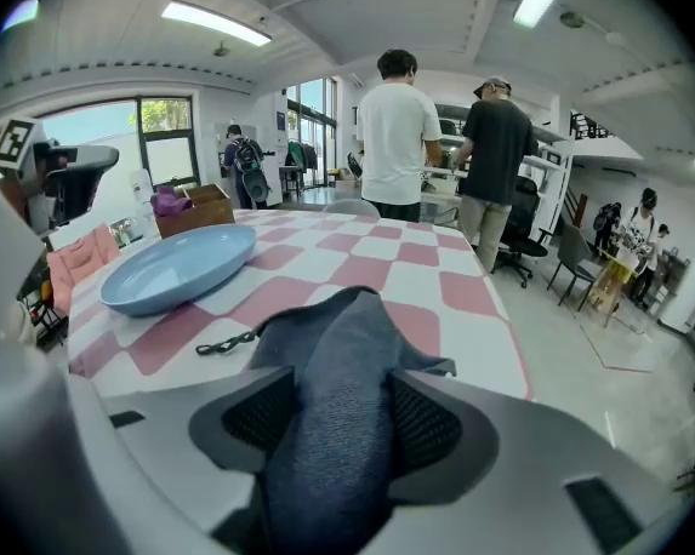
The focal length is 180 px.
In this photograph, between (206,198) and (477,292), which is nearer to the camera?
(477,292)

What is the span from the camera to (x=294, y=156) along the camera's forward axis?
3997mm

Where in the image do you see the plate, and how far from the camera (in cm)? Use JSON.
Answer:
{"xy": [180, 270], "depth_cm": 22.9}

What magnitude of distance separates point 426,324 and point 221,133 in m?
3.505

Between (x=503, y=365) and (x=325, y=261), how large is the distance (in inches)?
9.13

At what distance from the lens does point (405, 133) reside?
0.820m

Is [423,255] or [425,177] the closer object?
[423,255]

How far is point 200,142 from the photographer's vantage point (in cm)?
208.4

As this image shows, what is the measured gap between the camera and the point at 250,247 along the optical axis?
226 mm

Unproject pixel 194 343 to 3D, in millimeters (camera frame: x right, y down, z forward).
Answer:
(-131, 57, 124)

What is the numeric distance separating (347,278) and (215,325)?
15.0 cm

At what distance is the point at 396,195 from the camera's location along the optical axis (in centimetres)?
101.2

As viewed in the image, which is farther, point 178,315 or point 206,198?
point 206,198

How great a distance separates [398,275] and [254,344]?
0.581 feet

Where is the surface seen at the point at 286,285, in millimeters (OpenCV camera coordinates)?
(-70, 9, 204)

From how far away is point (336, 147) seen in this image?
6.118 metres

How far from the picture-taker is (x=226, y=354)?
4.73 inches

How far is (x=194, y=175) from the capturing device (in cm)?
241.4

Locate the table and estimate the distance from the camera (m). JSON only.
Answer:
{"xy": [470, 301], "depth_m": 0.182}

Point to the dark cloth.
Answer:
(330, 327)
